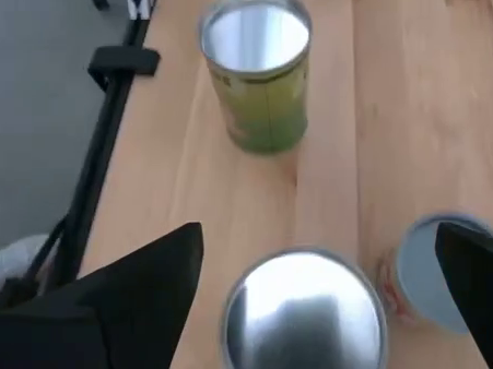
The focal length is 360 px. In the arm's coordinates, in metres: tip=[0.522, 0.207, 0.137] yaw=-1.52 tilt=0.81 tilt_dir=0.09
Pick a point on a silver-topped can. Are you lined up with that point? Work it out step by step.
Silver-topped can: pixel (305, 310)
Where the gripper would land if it went straight down: (320, 267)
Error right in the picture ≈ -0.007 m
Error up in the picture ≈ -0.018 m
Picture right, in the arm's axes = (cos(yaw), sin(yaw)) = (cos(-1.52), sin(-1.52)) = (0.051, -0.999)
Picture up, in the arm's axes = (-sin(yaw), cos(yaw)) = (0.999, 0.051)
Move = error right × picture right + error up × picture up = -0.007 × (0.051, -0.999) + (-0.018) × (0.999, 0.051) = (-0.018, 0.006) m
Target = tip + move = (0.522, 0.207) + (-0.018, 0.006) = (0.504, 0.213) m
Length of the move = √((-0.018)² + 0.006²) = 0.019 m
Lined up (within 0.02 m)? 0.019 < 0.02, so yes
